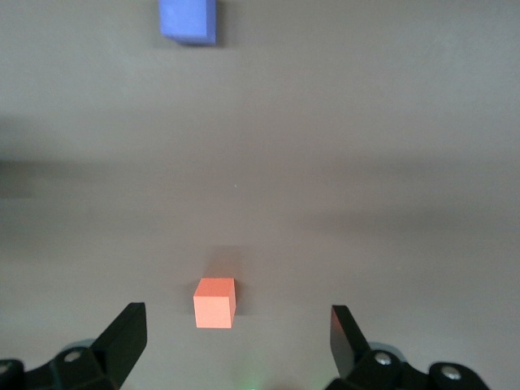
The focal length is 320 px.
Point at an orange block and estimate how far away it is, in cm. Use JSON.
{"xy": [214, 298], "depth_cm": 52.6}
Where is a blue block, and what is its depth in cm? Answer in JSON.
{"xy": [188, 20], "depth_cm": 39.1}
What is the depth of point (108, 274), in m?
0.584
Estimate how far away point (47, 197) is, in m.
0.539
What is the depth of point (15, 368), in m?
0.123
